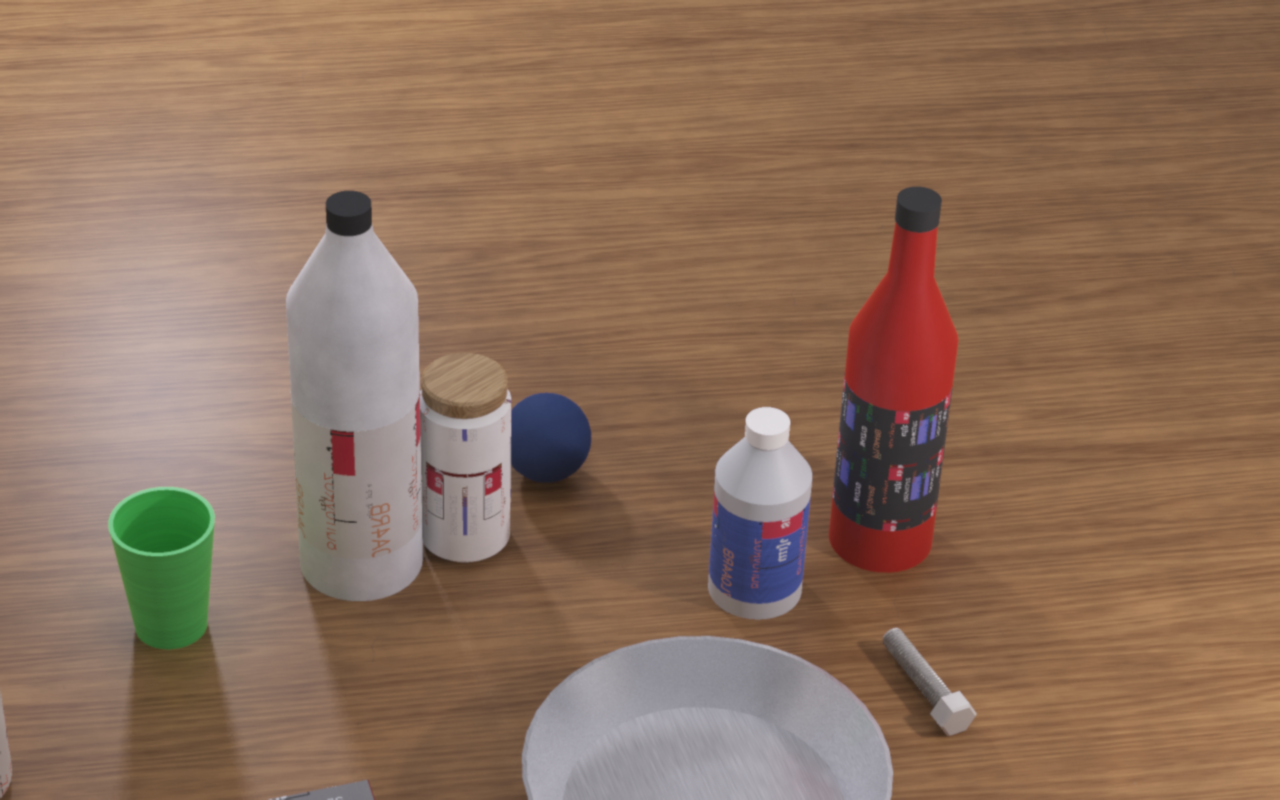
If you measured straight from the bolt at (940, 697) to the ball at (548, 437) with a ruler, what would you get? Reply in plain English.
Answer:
About 0.35 m, straight-line.
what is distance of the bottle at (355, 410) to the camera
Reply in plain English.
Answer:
About 1.91 m from the camera.
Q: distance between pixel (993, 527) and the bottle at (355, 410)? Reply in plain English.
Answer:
My estimate is 0.50 m.
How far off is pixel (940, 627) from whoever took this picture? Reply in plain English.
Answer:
Estimated at 2.02 m.
